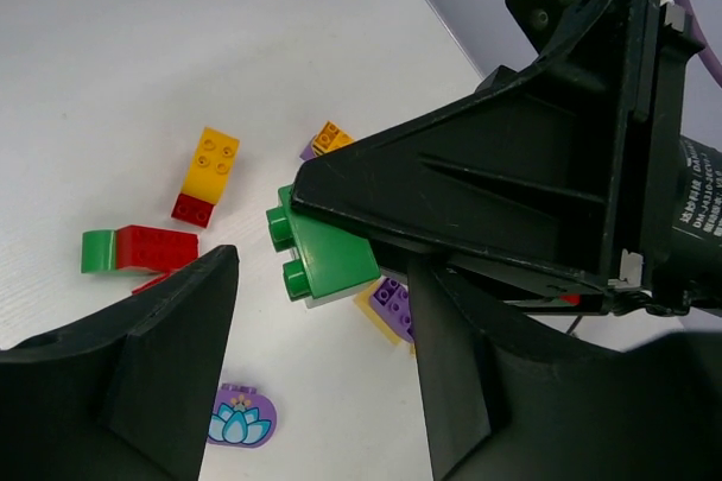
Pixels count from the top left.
Which side edge of the image is the green brick at pixel x=97, y=250 not nearer to than the purple brick at pixel x=387, y=302, right or left?
=> Right.
Suppose the green brick at pixel x=97, y=250 is dragged straight away from the purple brick at pixel x=387, y=302. Which way does it move in the camera's view, right or left?
=> Left.
